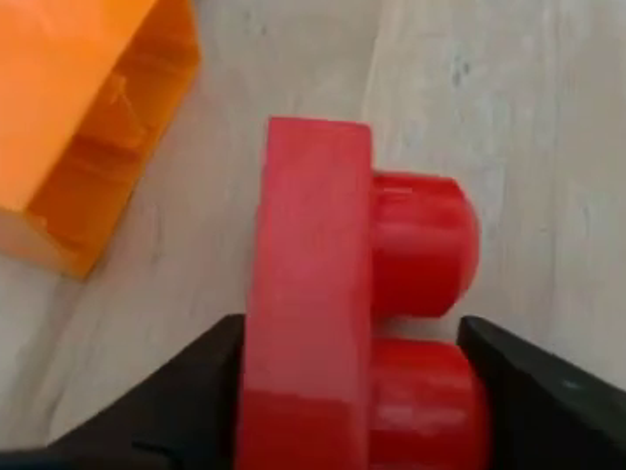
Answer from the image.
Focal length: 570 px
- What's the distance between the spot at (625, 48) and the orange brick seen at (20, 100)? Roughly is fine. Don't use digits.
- one hundred thirty-eight millimetres
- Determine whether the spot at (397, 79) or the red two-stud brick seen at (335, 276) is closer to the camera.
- the red two-stud brick seen at (335, 276)
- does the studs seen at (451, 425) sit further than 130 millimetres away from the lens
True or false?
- false
